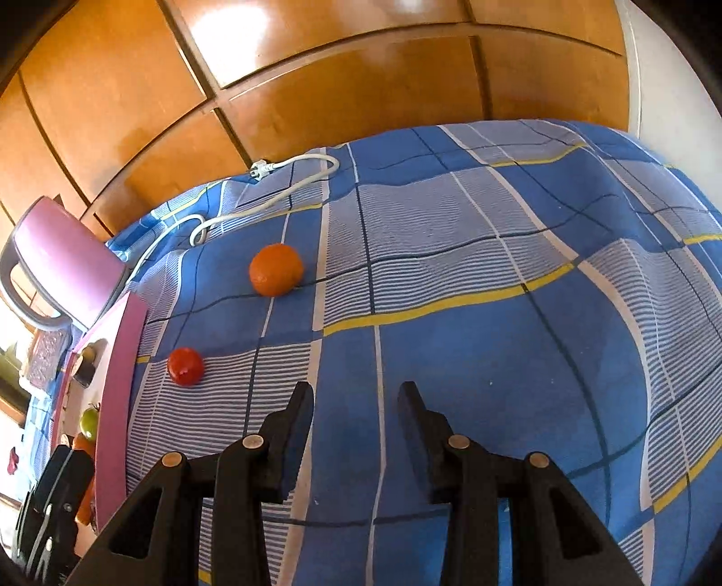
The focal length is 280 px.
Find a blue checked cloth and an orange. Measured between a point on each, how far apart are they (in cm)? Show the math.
Blue checked cloth: pixel (532, 271), depth ~ 14.6 cm
Orange: pixel (276, 267), depth ~ 18.2 cm
Offset in the image plane ~ 16.4 cm
Depth offset = 18.2 - 14.6 = 3.6 cm
Total distance = sqrt(offset in the image plane**2 + depth offset**2) = sqrt(16.4**2 + 3.6**2) = 16.8 cm
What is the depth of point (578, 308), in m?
0.120
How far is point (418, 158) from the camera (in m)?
0.264
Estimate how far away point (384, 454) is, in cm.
11.4
